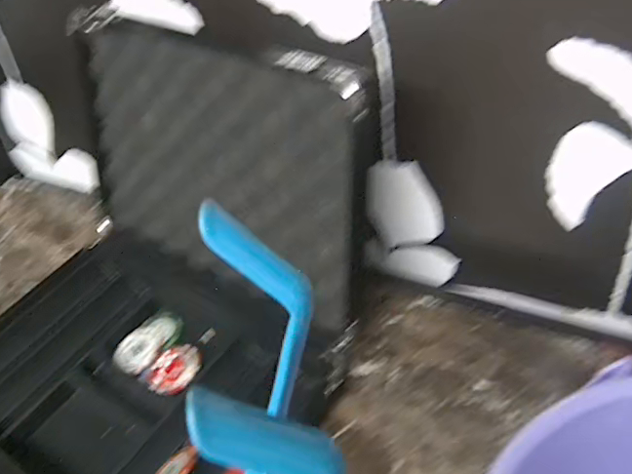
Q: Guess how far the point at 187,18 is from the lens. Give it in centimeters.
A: 57.7
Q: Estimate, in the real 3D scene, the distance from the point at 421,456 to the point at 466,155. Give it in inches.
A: 8.7
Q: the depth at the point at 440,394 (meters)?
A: 0.530
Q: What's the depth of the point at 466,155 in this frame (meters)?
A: 0.535
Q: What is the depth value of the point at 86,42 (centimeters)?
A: 56.8
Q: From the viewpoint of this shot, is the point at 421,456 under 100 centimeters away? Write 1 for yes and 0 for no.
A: 1
